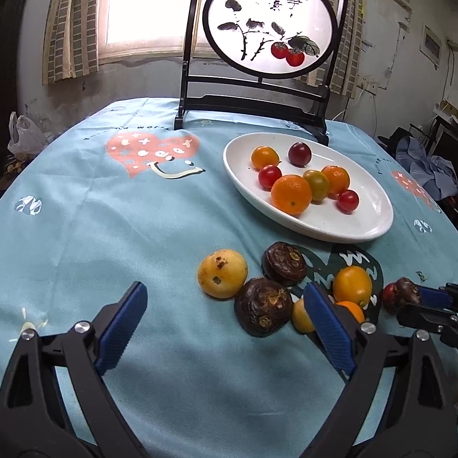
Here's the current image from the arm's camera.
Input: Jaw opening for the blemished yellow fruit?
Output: About 3.5 cm, judging by the image.
